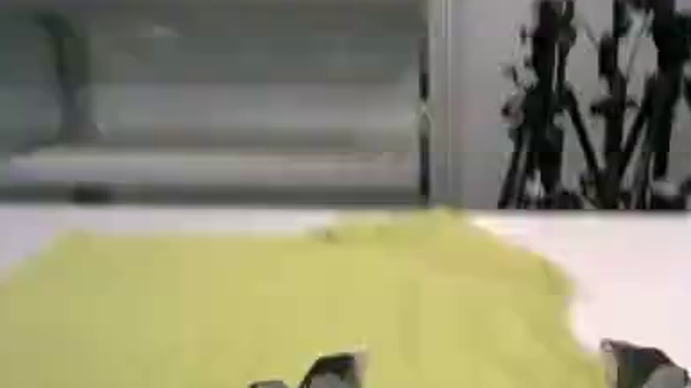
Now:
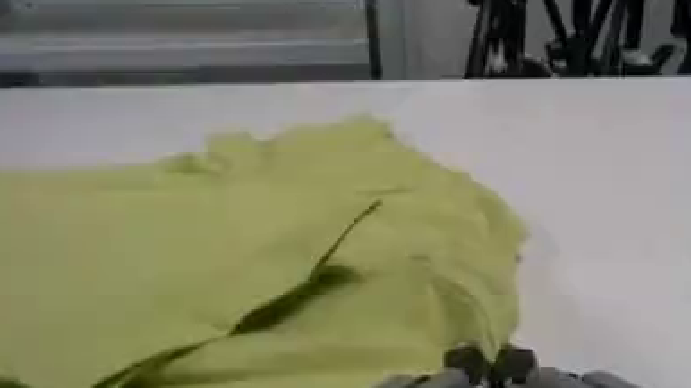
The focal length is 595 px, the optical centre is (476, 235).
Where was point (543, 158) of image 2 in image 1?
[595, 288]
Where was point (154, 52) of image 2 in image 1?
[224, 171]
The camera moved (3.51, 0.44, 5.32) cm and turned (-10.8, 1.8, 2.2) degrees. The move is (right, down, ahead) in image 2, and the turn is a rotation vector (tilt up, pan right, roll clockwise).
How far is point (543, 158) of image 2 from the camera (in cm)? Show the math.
In image 1: (595, 288)
Lens distortion: small
Without the rotation = (595, 288) rotated by (10.8, -1.8, -2.2) degrees = (576, 171)
Disparity in x = 576 - 543 = 33 px
Pixels from centre = 576 - 476 = 100 px
Depth = (focal length × move right - pixels from centre × move ahead) / disparity = (595 × 3.51 - 100 × 5.32) / 33 = (2088.45 - 532) / 33 = 1556.45 / 33 = 47.2 cm
